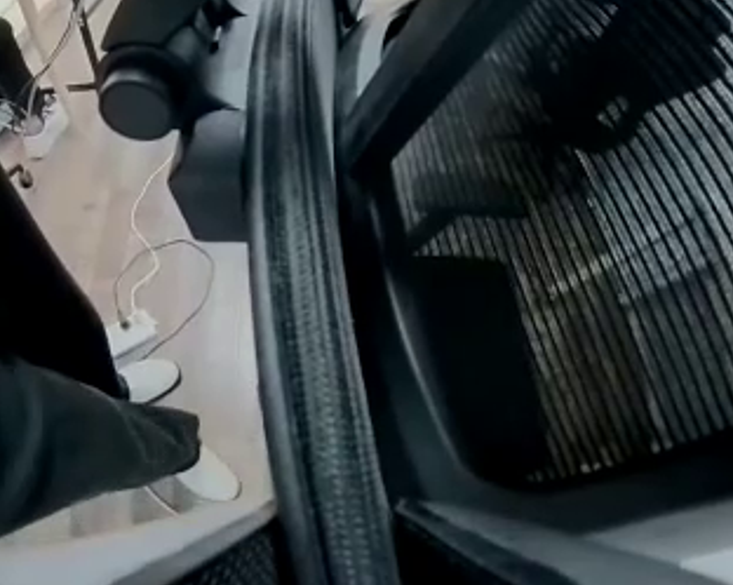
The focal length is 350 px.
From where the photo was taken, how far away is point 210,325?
108.3cm

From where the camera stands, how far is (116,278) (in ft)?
3.478

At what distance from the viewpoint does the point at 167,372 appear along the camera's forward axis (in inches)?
37.60

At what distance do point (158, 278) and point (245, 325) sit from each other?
13.67 inches

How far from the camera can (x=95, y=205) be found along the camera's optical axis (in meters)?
1.142

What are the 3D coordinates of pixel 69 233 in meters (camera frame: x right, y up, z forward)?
(-1.083, 0.238, 1.075)

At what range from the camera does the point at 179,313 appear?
1.072 meters

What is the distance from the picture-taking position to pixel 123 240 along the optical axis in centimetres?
111.8

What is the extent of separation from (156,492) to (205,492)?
0.160 m

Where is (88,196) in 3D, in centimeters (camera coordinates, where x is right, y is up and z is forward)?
(-106.4, 39.3, 114.9)

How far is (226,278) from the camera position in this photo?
1161mm

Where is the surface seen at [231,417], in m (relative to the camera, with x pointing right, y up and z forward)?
(-0.408, -0.369, 0.982)

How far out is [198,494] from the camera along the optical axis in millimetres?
837

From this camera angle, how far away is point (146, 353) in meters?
1.000

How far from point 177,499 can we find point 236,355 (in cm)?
46.5
